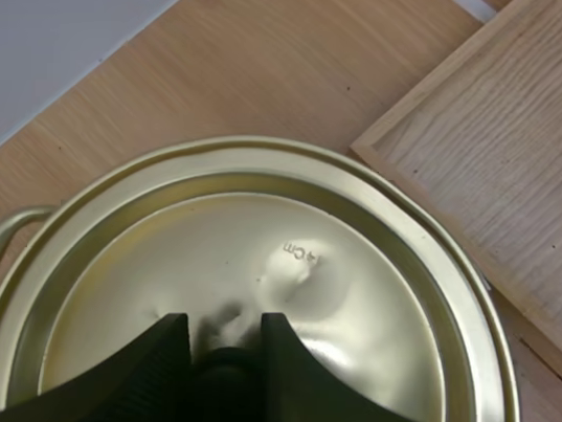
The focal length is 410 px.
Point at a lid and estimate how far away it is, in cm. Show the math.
Location: (225, 230)
Edges: (15, 265), (497, 324)
Size in pixels = √((497 - 15)² + (324 - 265)²) = 486 px
Real size ≈ 16.4 cm
Distance from the camera = focal length × real size / size in pixels = 410 × 16.4 / 486 = 13.8 cm
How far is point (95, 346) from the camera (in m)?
0.141
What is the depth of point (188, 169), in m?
0.141
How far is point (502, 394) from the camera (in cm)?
13.4
